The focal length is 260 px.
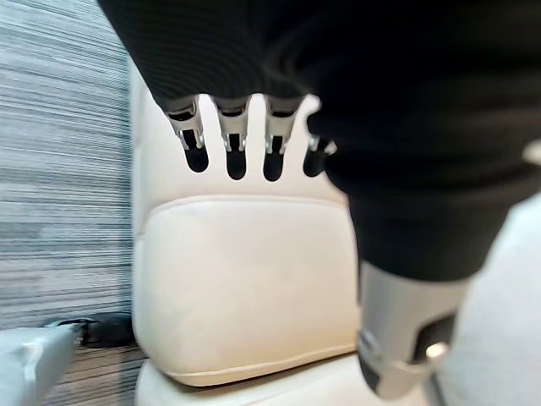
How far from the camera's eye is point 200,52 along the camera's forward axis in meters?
0.064

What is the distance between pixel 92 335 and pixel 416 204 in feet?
2.114

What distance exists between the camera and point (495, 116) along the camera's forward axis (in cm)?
4.0

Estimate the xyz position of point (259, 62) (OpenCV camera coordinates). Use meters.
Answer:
(-0.004, -0.038, 0.065)

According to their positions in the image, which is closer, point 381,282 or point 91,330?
point 381,282

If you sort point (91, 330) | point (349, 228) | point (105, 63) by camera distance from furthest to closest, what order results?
point (105, 63) → point (91, 330) → point (349, 228)

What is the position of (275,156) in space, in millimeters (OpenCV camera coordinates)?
(0, -41, 175)

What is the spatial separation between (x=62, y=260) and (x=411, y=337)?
674 mm

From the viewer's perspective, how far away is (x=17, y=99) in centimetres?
58.3

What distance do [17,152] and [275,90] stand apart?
0.732 metres

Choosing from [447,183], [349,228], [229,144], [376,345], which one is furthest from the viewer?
[349,228]

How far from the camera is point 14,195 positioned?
0.538m

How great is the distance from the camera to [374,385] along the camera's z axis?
76mm

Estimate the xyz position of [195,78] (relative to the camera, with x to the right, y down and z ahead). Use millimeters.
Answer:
(-23, -40, 75)

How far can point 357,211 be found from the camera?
2.28 inches

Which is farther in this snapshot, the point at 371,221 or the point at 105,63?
the point at 105,63

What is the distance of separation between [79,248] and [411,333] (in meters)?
0.673

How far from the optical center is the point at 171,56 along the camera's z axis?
66 mm

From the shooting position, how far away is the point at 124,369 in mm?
543

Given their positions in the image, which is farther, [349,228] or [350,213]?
[349,228]

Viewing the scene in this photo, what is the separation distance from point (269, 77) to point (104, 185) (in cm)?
67.2

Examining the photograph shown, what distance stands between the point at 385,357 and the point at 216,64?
84 mm

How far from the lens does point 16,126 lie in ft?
1.872
